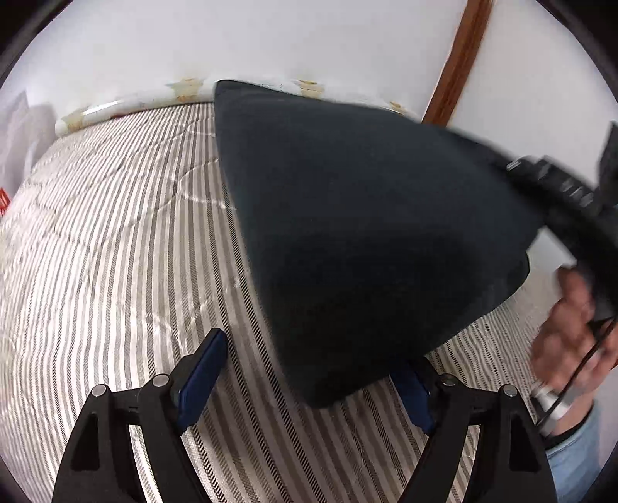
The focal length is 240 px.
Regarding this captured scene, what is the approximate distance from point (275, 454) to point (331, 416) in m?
0.035

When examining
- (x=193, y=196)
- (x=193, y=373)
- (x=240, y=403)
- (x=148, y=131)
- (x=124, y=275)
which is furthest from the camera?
(x=148, y=131)

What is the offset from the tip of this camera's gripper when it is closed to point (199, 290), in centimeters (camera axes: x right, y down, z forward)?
(-6.2, -2.1, 0.1)

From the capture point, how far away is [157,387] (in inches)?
2.55

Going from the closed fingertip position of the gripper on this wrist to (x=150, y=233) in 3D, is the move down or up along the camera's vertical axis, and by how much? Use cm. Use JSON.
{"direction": "up", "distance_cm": 6.0}

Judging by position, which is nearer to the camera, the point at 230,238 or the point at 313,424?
the point at 313,424

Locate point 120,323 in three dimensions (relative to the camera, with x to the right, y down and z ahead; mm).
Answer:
(-108, 33, 106)

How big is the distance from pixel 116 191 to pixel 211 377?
204mm

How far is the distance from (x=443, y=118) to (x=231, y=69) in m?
0.614

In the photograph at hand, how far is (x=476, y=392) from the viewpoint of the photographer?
0.061m

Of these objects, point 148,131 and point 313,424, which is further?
point 148,131

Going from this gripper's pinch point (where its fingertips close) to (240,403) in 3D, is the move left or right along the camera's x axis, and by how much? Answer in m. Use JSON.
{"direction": "left", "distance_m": 0.031}

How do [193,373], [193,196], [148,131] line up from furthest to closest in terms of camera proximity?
[148,131]
[193,196]
[193,373]

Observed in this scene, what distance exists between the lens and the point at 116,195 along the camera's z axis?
0.537ft

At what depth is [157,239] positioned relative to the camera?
14.6 cm

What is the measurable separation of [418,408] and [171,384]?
0.089 m

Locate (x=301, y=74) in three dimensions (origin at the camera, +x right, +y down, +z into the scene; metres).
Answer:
(-0.007, -0.419, 0.387)

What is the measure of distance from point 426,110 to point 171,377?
82.9cm

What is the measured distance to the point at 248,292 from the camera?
0.455ft

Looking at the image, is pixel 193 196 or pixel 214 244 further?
pixel 193 196

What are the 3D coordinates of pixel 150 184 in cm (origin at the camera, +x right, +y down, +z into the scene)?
(-14.6, -7.9, 18.0)

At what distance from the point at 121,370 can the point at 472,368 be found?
23.0 cm

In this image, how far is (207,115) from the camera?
0.300 m

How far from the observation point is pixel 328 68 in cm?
39.0

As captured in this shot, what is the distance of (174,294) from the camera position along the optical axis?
0.126 metres

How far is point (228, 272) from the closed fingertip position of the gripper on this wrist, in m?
0.058

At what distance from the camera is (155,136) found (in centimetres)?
23.9
